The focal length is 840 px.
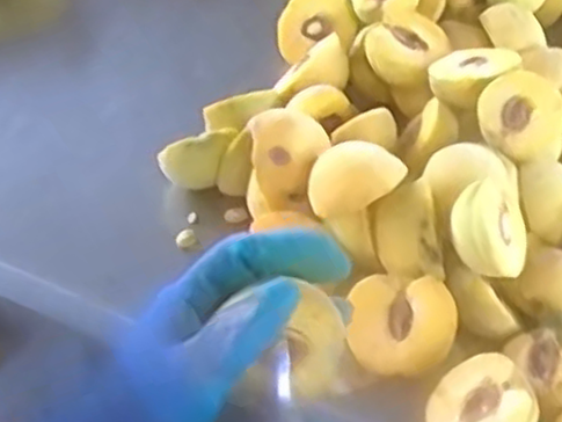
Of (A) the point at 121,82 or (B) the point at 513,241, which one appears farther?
(A) the point at 121,82

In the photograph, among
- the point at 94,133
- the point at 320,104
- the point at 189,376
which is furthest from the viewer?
the point at 94,133

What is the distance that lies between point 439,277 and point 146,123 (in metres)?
0.311

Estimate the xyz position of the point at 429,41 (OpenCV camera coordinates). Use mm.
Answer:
(125, -142, 714)

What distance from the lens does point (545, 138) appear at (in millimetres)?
617

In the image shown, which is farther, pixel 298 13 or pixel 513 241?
pixel 298 13

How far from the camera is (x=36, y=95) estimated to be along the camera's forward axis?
76.2cm

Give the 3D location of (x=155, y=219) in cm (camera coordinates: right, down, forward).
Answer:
(-10.0, 0.7, 68.7)

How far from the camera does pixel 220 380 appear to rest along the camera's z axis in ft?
1.295

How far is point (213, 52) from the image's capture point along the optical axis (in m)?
0.790

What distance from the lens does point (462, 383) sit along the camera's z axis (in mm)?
528

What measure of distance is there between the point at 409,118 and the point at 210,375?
38.0cm

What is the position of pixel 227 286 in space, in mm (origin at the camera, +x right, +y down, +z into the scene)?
(-26, 38, 422)

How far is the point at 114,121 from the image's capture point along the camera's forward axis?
746mm

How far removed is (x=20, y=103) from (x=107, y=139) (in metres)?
0.089

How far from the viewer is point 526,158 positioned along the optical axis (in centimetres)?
61.7

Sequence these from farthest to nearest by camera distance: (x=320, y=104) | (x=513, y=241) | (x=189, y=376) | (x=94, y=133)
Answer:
(x=94, y=133)
(x=320, y=104)
(x=513, y=241)
(x=189, y=376)

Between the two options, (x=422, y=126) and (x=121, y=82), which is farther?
(x=121, y=82)

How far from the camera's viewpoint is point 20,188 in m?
0.709

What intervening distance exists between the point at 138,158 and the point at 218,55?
13.8cm

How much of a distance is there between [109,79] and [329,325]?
1.398 ft

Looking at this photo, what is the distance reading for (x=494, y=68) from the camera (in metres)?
0.660

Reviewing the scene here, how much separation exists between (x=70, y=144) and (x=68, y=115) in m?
0.033
